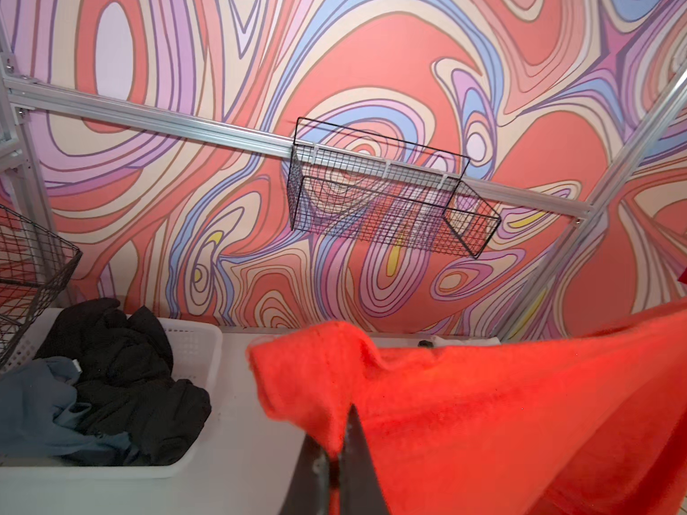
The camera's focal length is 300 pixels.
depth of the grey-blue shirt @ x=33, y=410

0.409 m.

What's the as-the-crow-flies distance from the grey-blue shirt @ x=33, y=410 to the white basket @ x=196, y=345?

Approximately 0.250 m.

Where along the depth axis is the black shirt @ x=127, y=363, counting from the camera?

That's 0.503 m.

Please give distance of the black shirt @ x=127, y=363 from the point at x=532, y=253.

Roughly 1.002 m in a straight line.

